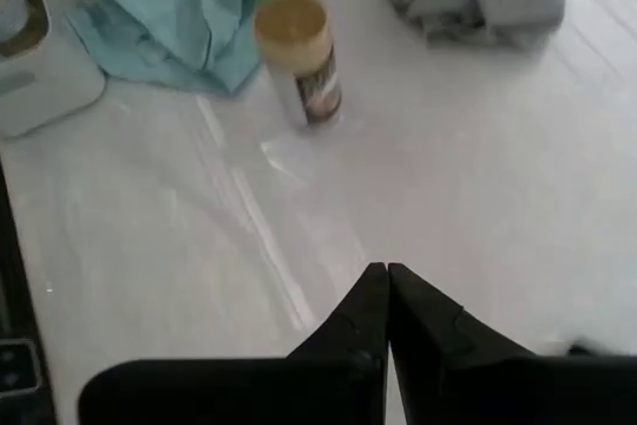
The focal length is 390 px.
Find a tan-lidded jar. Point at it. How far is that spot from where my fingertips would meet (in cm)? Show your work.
Where the fingertips would meet: at (390, 280), depth ≈ 10.9 cm
Tan-lidded jar: at (293, 34), depth ≈ 26.5 cm
Forward = object depth − fingertip depth = 26.5 − 10.9 = 15.6 cm
Right of the fingertips ≈ -5.2 cm
Down from the fingertips ≈ -14.3 cm
Total distance = √(forward² + right² + down²) = √(15.6² + (-5.2)² + (-14.3)²) = 21.8 cm
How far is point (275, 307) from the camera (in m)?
0.322
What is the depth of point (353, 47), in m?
0.404
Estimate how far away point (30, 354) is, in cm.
30.9
